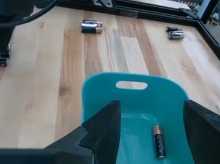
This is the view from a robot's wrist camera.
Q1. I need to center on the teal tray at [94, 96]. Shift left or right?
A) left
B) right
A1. A

